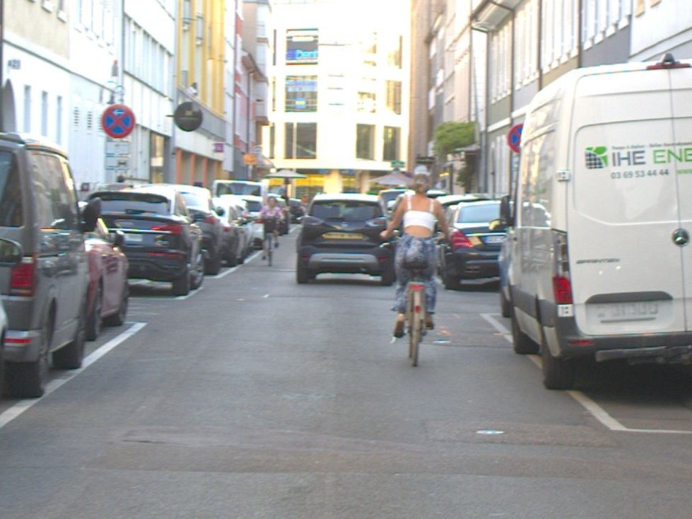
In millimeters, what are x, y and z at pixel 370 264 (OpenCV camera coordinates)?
(417, 75, 41779)

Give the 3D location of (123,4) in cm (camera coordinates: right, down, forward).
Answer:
(-549, -625, 5949)

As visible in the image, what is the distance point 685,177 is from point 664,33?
2872cm

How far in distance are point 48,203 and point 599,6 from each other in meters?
43.5

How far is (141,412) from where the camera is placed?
58.1ft

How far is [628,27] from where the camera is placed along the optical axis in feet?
172

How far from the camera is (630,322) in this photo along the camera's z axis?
731 inches

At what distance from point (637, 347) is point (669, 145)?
1547 millimetres

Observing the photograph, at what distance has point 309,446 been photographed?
15.6 meters

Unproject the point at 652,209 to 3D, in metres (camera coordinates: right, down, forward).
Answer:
(2.33, -0.38, 18.54)

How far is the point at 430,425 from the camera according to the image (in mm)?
17052

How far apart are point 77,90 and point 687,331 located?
32.2m

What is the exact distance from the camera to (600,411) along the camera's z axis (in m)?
18.7

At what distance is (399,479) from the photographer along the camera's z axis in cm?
1383

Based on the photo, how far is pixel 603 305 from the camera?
18.6 meters

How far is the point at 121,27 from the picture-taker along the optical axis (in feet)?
195
